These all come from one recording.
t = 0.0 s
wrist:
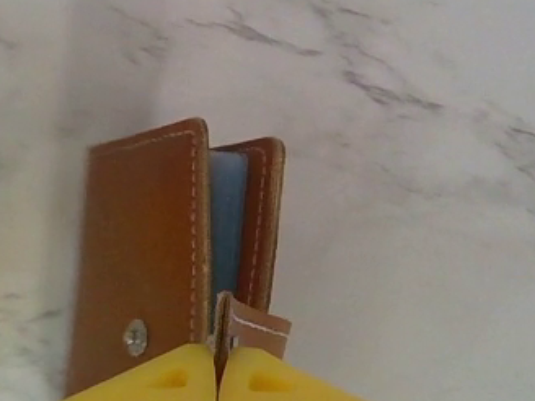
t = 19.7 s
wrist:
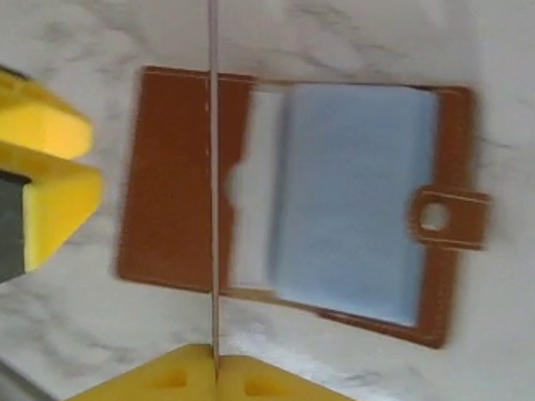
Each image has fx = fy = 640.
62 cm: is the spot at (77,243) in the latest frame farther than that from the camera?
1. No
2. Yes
1.
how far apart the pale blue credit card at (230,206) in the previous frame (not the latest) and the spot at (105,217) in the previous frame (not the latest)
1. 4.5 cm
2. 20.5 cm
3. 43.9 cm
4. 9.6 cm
1.
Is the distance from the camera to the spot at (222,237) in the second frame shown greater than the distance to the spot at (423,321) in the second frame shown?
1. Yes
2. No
1.
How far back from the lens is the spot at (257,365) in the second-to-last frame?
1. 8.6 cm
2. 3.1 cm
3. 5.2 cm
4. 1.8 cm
1.
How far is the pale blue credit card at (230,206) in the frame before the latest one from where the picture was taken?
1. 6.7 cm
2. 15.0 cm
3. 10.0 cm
2.
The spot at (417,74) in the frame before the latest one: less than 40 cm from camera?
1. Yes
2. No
1.
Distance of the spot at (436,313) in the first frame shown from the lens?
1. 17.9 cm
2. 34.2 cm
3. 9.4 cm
1.
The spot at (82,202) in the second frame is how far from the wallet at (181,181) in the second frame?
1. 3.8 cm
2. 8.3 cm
2.
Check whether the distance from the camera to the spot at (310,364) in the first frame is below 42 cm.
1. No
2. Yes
2.
